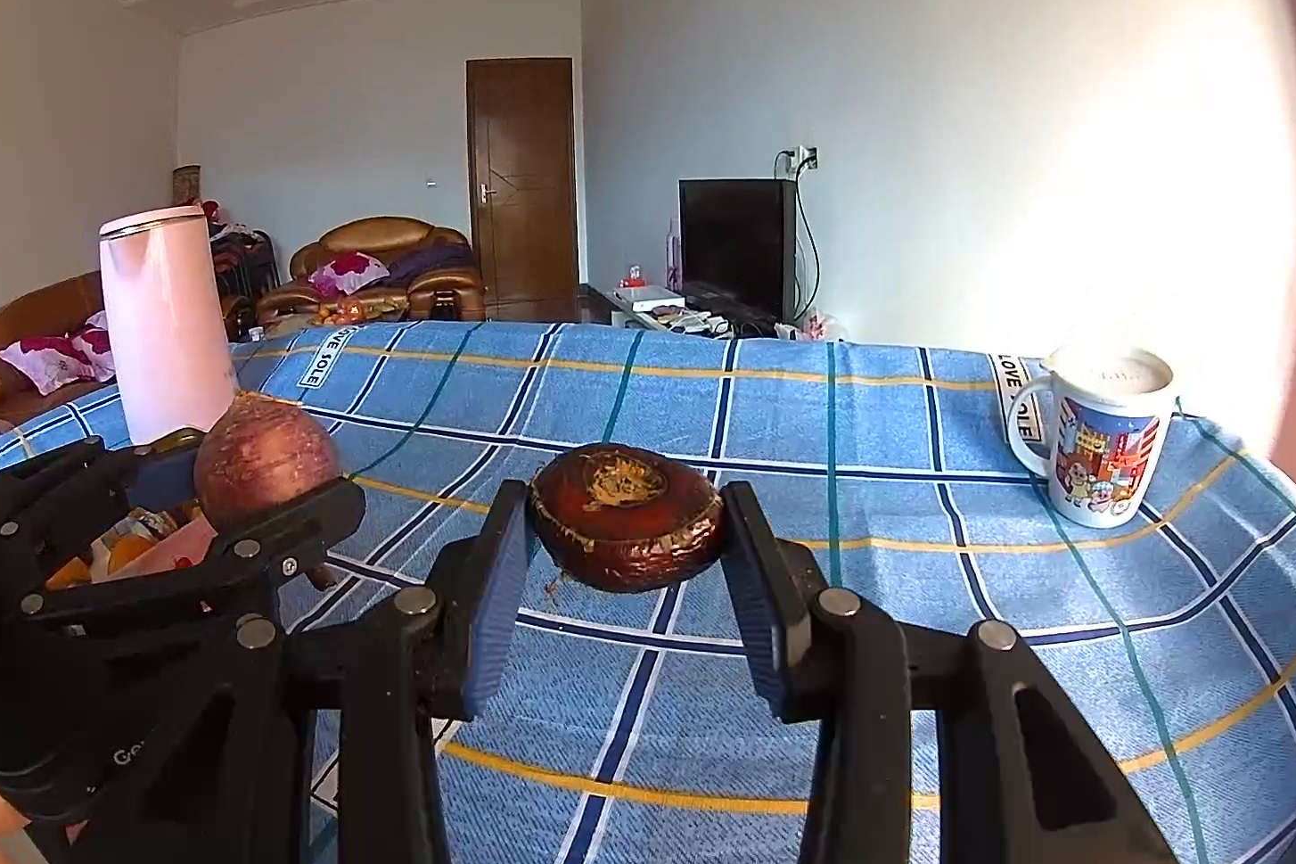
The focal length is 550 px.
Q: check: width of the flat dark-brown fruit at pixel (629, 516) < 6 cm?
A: Yes.
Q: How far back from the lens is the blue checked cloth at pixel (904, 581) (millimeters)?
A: 226
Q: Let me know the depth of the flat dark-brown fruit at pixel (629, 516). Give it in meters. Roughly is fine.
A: 0.10
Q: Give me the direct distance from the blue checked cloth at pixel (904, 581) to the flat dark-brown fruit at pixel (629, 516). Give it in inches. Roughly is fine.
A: 8
